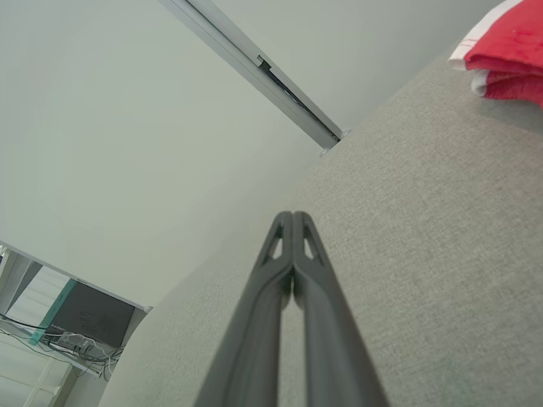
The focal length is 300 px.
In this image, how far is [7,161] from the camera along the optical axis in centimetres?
81.9

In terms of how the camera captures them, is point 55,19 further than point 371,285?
Yes

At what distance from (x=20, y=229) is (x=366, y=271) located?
3.748 feet

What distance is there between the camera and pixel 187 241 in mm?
967

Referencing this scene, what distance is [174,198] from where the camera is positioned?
0.864m

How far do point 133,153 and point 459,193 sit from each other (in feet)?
2.538

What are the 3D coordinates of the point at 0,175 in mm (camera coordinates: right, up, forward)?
(-744, 78, 849)

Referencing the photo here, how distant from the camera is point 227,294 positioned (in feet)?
1.280

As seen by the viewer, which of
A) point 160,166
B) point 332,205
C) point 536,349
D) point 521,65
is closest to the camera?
point 536,349

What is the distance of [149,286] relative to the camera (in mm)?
1123

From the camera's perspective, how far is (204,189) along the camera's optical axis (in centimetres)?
84.1

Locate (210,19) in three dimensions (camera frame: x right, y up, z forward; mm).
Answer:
(-122, 367, 594)

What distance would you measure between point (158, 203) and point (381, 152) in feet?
2.385

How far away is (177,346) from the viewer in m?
0.424

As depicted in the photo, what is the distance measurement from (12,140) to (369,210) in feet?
3.025

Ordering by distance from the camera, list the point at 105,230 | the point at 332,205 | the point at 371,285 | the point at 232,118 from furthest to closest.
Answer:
1. the point at 105,230
2. the point at 232,118
3. the point at 332,205
4. the point at 371,285

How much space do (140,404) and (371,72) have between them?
0.717 m

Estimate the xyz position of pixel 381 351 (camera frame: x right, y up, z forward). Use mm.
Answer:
(69, -93, 181)

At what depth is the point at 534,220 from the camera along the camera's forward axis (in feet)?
0.495

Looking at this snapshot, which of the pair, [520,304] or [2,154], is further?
[2,154]

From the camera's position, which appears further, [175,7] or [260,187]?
[260,187]

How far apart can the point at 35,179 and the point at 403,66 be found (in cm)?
99.0

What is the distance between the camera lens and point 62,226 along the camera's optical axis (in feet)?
3.149
